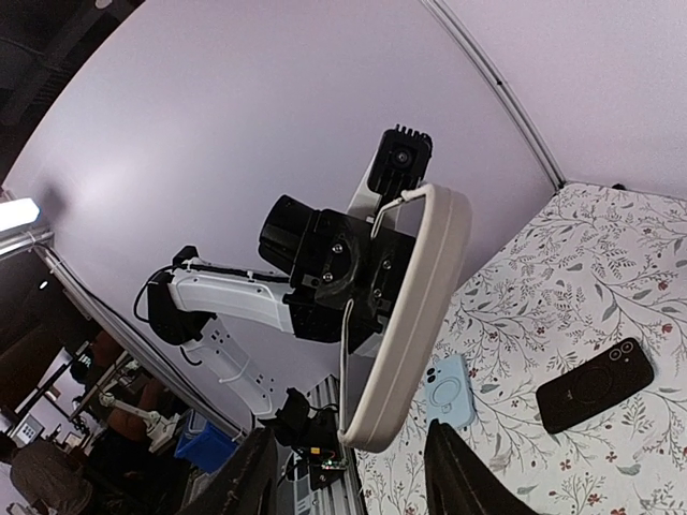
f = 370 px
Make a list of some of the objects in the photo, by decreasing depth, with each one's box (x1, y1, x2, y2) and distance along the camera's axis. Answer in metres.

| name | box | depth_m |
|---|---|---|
| blue plastic bin | [175, 423, 237, 473] | 0.808 |
| light blue phone case | [425, 355, 476, 430] | 0.539 |
| black phone case | [536, 338, 655, 433] | 0.339 |

